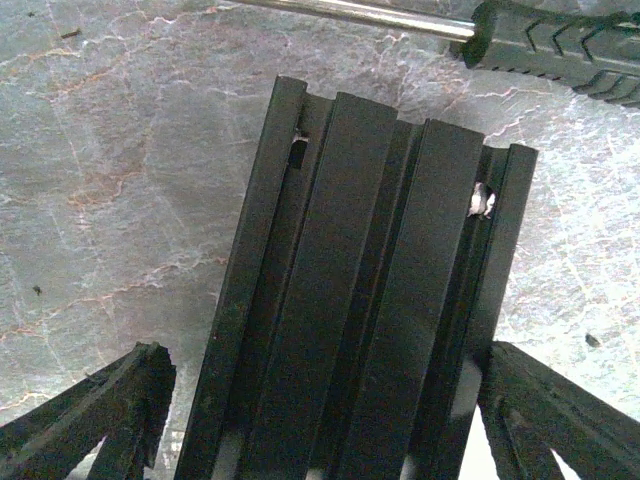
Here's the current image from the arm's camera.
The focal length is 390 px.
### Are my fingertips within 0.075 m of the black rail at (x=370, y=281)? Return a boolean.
true

